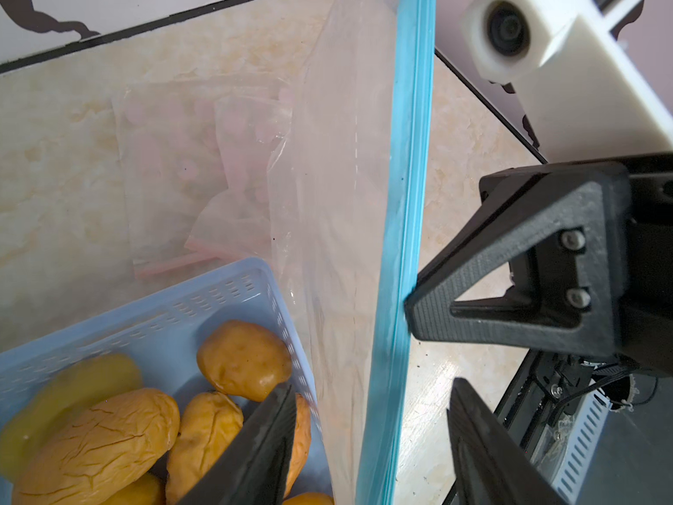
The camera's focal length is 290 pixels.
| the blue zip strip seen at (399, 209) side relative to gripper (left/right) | right |
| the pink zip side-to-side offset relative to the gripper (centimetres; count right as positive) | -21.3 |
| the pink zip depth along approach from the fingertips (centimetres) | 29.3 |
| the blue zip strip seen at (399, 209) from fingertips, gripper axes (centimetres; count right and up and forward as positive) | [1.1, 4.6, 3.9] |
